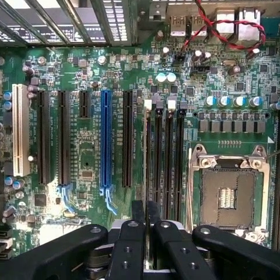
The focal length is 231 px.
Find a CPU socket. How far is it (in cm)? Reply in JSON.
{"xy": [229, 192], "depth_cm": 21.6}
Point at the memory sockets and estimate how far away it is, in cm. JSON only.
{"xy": [168, 163], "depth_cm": 21.5}
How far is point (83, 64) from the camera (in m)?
0.214
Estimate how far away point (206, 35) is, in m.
0.196
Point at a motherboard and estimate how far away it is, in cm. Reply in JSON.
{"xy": [84, 157], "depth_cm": 22.2}
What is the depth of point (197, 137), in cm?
21.5
